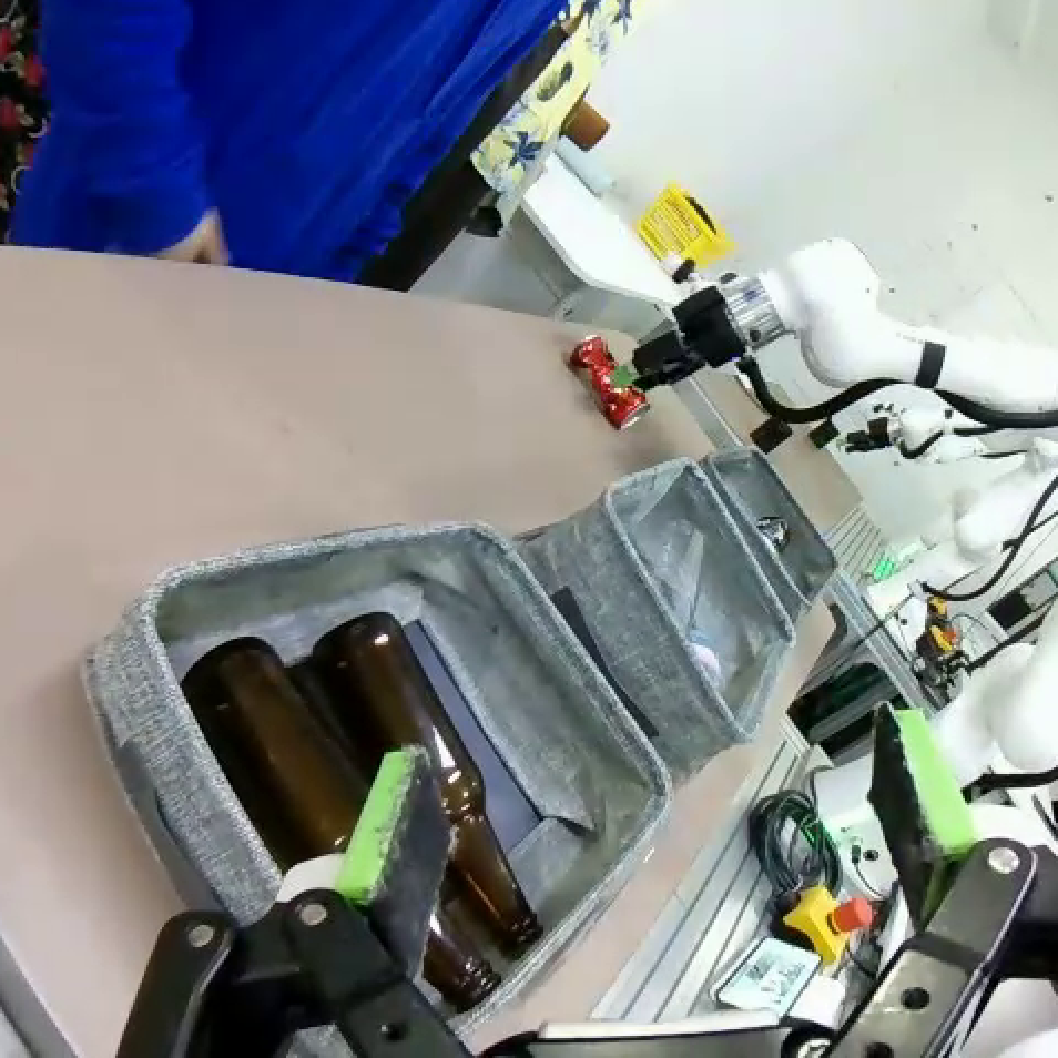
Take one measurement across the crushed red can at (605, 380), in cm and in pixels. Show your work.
True size ≈ 12.1 cm
Edge pixels: (579, 345), (635, 420)
Size in pixels = √((635 - 579)² + (420 - 345)²) = 94 px
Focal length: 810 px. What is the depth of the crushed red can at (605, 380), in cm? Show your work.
Distance = focal length · true size / size in pixels = 810 · 12.1 / 94 = 104.3 cm
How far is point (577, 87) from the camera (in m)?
1.165
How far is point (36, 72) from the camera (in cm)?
80.1
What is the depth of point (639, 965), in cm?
66.3
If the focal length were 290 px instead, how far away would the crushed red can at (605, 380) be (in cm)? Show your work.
Distance = focal length · true size / size in pixels = 290 · 12.1 / 94 = 37.3 cm
